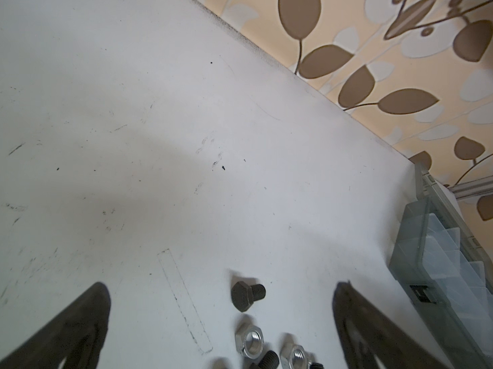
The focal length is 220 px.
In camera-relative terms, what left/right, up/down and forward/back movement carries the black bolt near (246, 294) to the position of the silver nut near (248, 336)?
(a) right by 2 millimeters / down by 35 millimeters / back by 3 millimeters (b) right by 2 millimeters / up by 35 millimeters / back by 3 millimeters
a
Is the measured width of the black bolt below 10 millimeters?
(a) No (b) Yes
a
